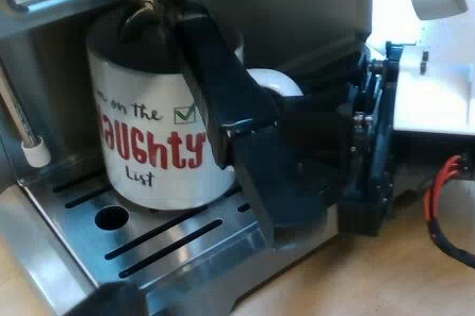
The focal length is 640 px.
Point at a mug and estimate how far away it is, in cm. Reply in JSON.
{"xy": [161, 167], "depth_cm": 35.8}
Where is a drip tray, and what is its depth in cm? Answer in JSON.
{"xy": [196, 259], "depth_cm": 36.4}
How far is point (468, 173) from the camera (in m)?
0.331
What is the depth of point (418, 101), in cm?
31.9
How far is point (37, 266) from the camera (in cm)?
35.7
